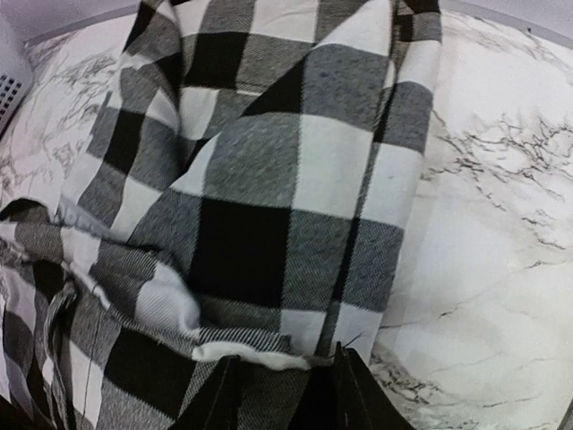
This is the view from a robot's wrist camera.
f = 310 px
What horizontal-and-vertical displacement aligns the gripper with the cloth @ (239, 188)? Answer: 0.02 metres left / 0.04 metres up
In gripper-forward terms, how far away is the cloth from the tips? Answer: about 0.06 metres
